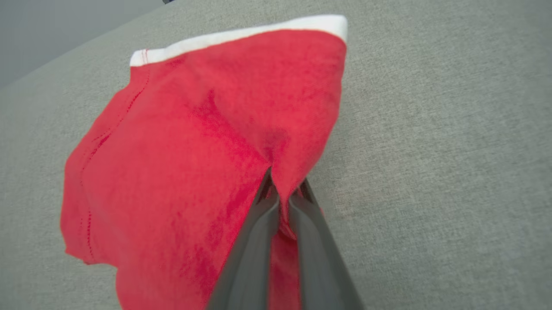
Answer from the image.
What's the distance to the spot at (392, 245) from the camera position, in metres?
It's 0.12 m away.
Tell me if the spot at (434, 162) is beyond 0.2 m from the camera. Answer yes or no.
No
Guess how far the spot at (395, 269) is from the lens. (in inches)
The spot at (395, 269) sits about 5 in away.
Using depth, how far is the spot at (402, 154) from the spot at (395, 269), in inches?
Just about 3 in.
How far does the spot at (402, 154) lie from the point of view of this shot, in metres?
Roughly 0.13 m.
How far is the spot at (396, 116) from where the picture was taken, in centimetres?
The camera is 14 cm from the spot at (396, 116).
